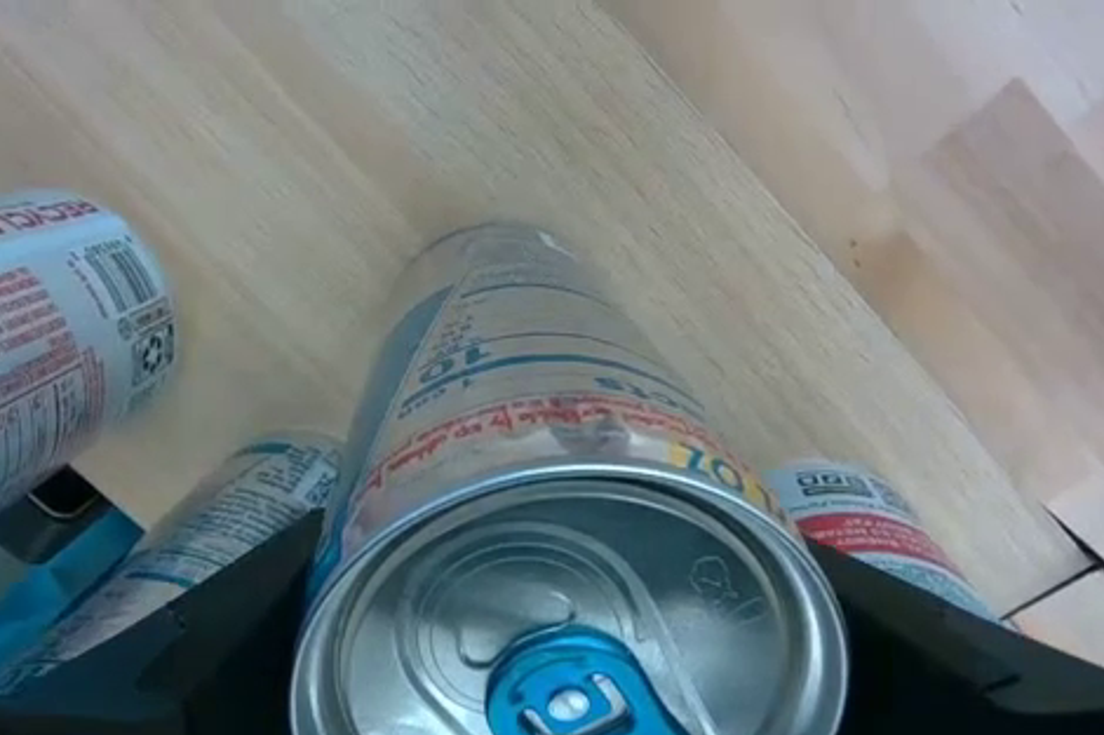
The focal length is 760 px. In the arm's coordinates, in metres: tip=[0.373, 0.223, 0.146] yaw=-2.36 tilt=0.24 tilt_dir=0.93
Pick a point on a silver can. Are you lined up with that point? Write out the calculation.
Silver can: pixel (562, 635)
Spot straight below the gripper: (542, 553)
Gap right in the picture ≈ 0.006 m
Gap up in the picture ≈ 0.014 m, ignoring height (the point only appears below the landing spot because of the viewpoint)
Picture right, in the arm's axes = (cos(yaw), sin(yaw)) = (cos(-2.36), sin(-2.36)) = (-0.710, -0.704)
Picture up, in the arm's axes = (-sin(yaw), cos(yaw)) = (0.704, -0.710)
Move = gap right × picture right + gap up × picture up = 0.006 × (-0.710, -0.704) + 0.014 × (0.704, -0.710) = (0.006, -0.014) m
Goal = tip + move = (0.373, 0.223) + (0.006, -0.014) = (0.379, 0.209) m
Distance to move = √(0.006² + (-0.014)²) = 0.015 m
Lined up (within 0.02 m)? 0.015 < 0.02, so yes
